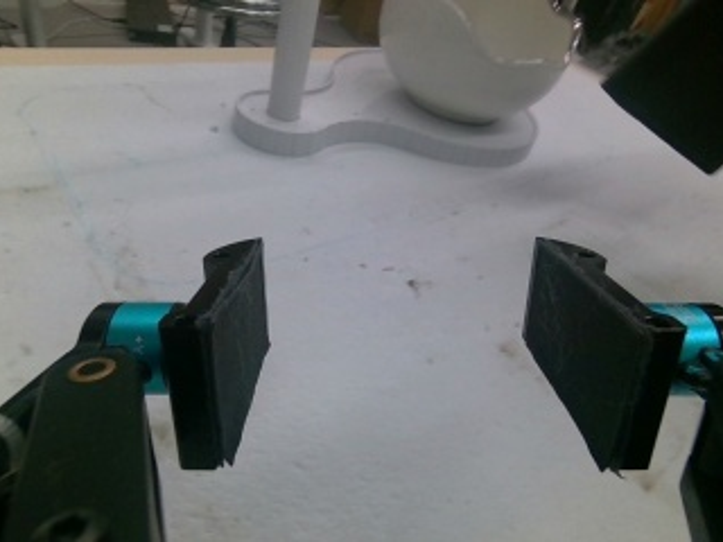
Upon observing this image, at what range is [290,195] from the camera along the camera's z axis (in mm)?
263

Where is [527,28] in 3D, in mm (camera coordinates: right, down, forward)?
(126, -184, 371)

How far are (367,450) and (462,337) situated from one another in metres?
0.073

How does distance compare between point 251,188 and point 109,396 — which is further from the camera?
point 251,188

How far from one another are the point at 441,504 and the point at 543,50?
328 millimetres

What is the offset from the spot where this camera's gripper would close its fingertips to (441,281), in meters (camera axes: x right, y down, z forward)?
(0.031, -0.003, 0.127)

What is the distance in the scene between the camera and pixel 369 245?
0.813ft

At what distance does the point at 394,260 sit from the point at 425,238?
3.2cm

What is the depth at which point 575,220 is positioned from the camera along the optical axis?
0.322 m

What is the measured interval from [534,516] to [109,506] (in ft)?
0.497

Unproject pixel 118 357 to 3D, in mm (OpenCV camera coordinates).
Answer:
(-35, 12, 70)

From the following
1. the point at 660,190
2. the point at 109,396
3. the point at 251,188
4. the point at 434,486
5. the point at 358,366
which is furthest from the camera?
the point at 660,190

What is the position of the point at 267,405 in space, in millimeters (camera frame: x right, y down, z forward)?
(-32, 46, 167)

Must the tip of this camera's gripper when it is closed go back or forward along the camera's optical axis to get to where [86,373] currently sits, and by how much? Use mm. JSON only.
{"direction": "back", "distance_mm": 47}

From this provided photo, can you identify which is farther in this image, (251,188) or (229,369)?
(251,188)

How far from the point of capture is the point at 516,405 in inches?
7.66

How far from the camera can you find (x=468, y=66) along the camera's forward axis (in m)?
0.308

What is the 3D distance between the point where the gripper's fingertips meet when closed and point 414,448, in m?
0.078

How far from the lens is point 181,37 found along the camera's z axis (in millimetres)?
1989

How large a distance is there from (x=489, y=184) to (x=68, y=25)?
7.054 ft

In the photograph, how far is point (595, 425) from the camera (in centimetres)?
8.4

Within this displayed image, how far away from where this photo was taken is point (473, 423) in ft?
0.601

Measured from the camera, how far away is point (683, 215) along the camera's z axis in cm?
37.2

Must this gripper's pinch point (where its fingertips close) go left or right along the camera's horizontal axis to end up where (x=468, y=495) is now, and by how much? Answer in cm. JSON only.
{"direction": "right", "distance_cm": 2.7}

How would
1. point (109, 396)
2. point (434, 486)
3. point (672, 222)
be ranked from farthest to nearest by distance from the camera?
1. point (672, 222)
2. point (434, 486)
3. point (109, 396)

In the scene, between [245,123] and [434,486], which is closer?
[434,486]
